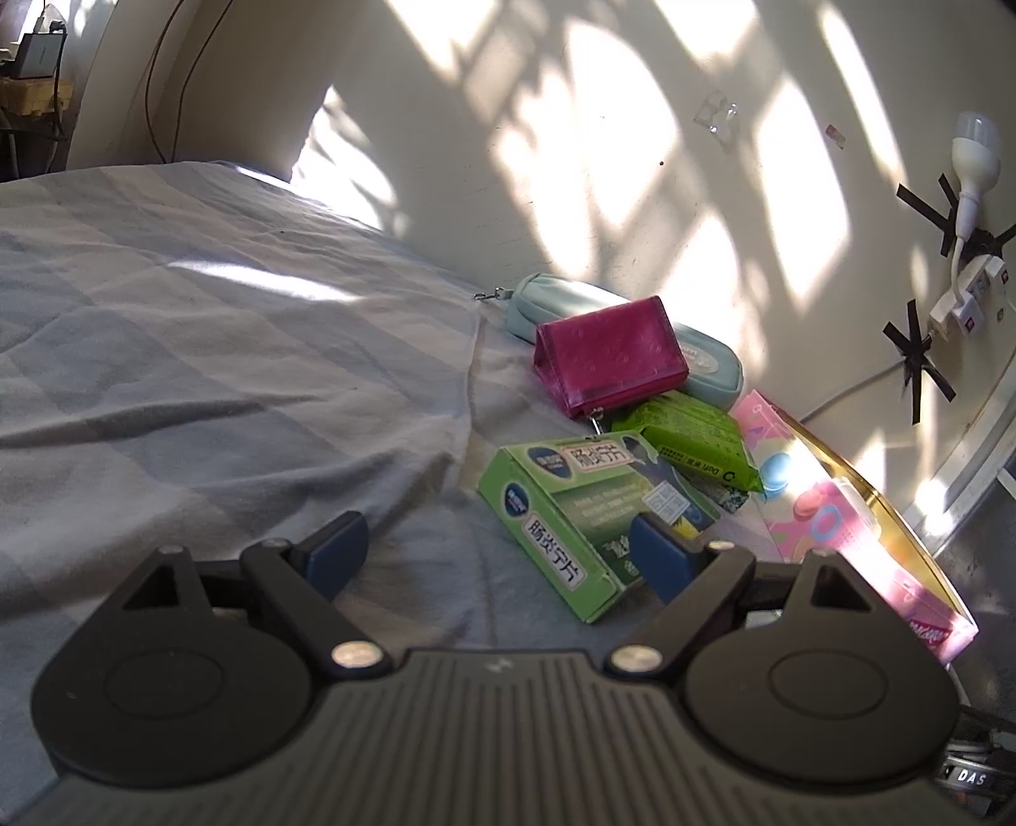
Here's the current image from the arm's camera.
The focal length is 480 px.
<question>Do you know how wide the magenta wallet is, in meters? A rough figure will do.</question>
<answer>0.07</answer>
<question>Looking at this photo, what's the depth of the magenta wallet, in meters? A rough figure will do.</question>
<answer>0.32</answer>
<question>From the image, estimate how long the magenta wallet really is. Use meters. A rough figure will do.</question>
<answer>0.10</answer>
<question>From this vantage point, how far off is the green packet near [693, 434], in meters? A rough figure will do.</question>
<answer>0.31</answer>
